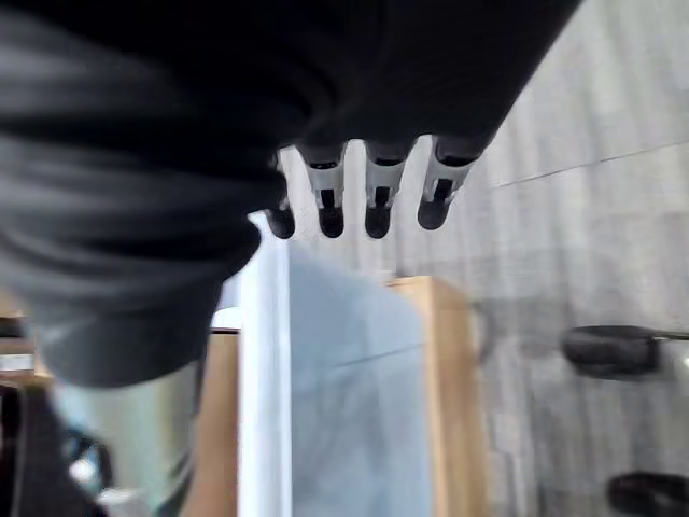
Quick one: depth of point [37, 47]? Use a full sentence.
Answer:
Relative to the camera, point [37, 47] sits at a depth of 4.6 cm.
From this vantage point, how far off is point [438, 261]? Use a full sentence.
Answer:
As far as I can tell, point [438, 261] is 67.6 cm from the camera.
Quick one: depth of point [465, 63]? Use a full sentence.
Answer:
The estimated depth of point [465, 63] from the camera is 8.9 cm.
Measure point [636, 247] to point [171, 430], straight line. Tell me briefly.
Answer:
Point [636, 247] and point [171, 430] sit about 65.0 cm from each other.
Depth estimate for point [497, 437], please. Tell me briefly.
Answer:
The distance between the lens and point [497, 437] is 60.6 cm.
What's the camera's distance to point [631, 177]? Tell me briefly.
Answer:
The z-distance from the camera to point [631, 177] is 51.0 cm.
